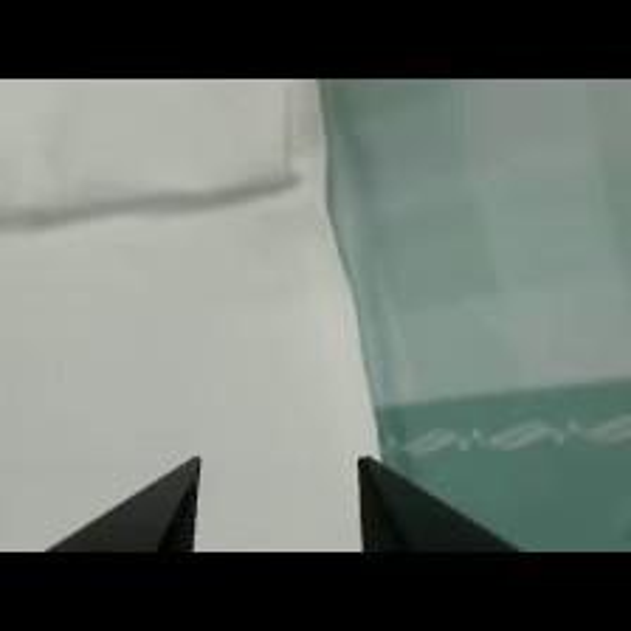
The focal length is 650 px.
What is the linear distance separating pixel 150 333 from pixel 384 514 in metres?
0.205

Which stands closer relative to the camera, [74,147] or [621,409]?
[621,409]

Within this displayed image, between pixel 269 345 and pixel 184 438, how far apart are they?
0.080m

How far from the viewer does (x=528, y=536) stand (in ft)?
0.876

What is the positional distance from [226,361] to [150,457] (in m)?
0.083

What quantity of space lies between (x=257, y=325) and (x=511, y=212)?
12.3 cm

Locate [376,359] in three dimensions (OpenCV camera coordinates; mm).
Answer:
(44, 4, 280)

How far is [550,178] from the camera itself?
0.228 metres

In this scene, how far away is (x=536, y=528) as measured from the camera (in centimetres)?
26.4

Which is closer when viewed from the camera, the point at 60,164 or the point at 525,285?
the point at 525,285

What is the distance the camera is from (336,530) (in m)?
0.314

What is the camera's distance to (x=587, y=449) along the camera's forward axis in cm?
24.6

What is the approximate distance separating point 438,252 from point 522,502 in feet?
0.355

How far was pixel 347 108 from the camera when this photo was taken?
25.6cm

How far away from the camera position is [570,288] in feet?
0.769

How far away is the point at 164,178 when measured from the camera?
309mm

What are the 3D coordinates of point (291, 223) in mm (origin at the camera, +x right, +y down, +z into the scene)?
(8, -55, 282)

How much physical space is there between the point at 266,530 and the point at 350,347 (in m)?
0.115

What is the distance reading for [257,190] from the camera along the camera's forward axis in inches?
11.25

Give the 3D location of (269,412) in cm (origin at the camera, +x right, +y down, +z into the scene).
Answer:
(-0.2, 3.0, 31.6)

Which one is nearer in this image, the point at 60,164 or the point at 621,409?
the point at 621,409
